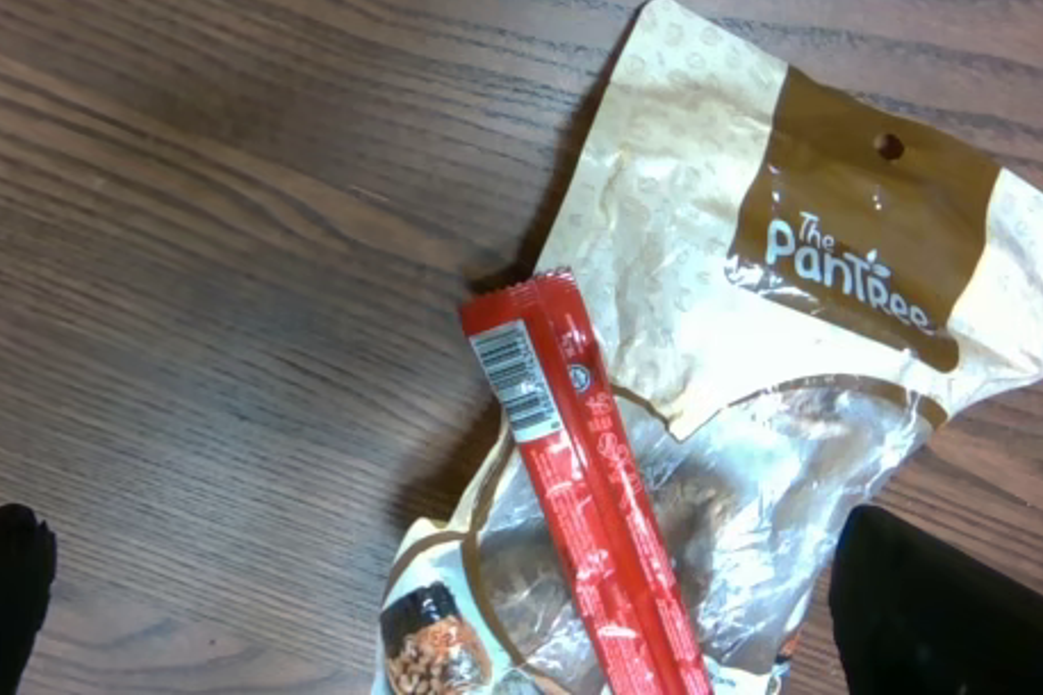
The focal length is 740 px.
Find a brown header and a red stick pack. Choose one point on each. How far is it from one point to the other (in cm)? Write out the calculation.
Brown header: at (864, 213), depth ~ 19.3 cm
Red stick pack: at (529, 329), depth ~ 20.2 cm
Offset across the image ~ 9.3 cm
Depth offset = 20.2 - 19.3 = 0.9 cm
Distance = sqrt(offset across the image**2 + depth offset**2) = sqrt(9.3**2 + 0.9**2) = 9.3 cm
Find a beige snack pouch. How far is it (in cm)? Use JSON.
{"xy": [832, 274], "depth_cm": 19.2}
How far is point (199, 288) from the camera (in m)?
0.218
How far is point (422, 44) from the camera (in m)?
0.198
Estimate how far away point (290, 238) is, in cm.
21.4
